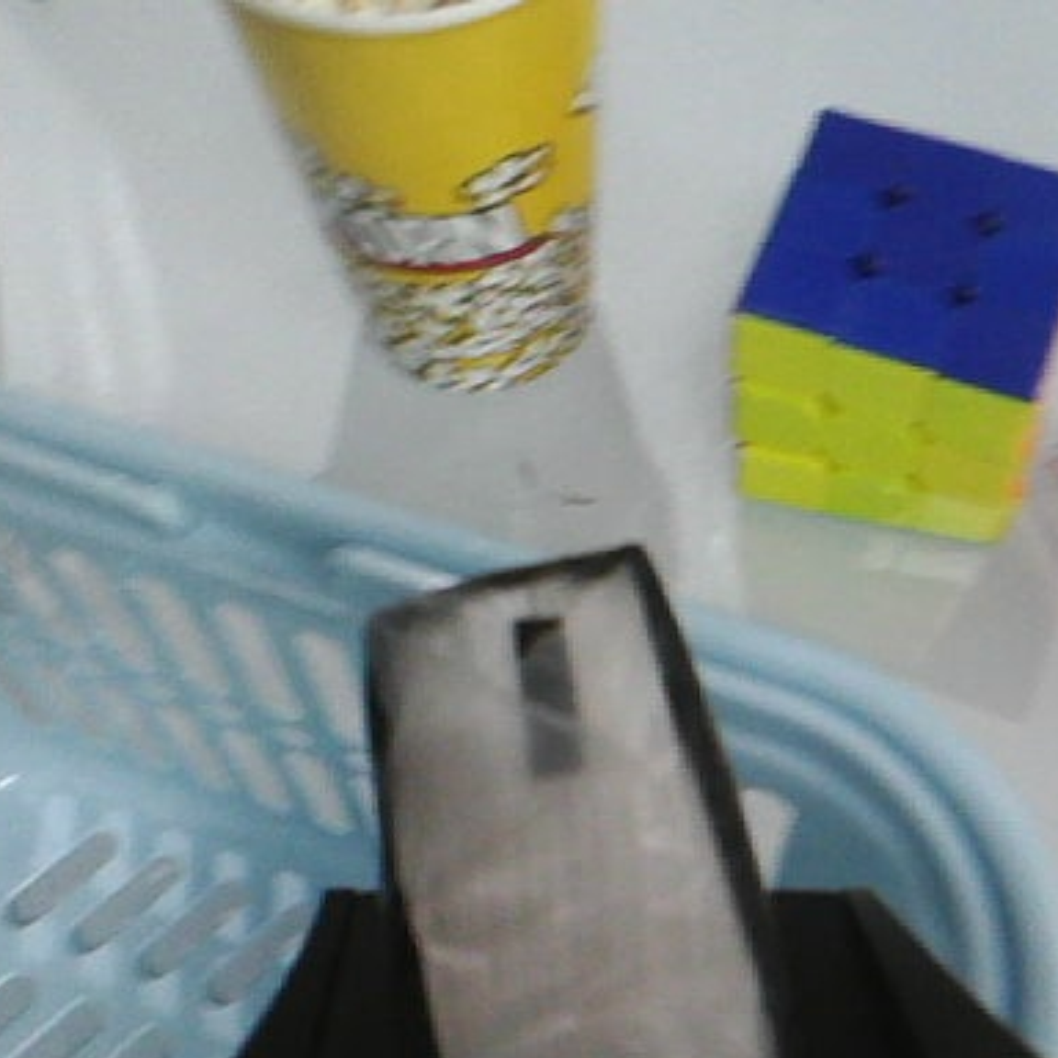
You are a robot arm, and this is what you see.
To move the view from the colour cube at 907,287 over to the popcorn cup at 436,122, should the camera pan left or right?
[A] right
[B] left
[B] left
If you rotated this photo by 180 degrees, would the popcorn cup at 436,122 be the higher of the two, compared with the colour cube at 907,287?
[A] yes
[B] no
[B] no
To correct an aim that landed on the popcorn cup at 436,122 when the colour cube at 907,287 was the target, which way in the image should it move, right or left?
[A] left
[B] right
[B] right
